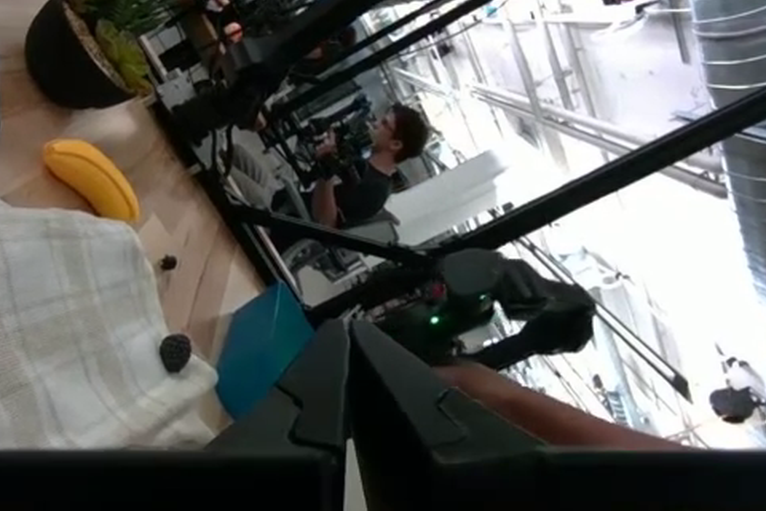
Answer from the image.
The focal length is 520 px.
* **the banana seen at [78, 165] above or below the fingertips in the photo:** above
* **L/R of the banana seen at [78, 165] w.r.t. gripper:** left
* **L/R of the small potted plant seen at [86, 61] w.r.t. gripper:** left
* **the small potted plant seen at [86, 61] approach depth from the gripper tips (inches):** 14.3
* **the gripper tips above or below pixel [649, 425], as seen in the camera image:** above
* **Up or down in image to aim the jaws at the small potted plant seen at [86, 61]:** up
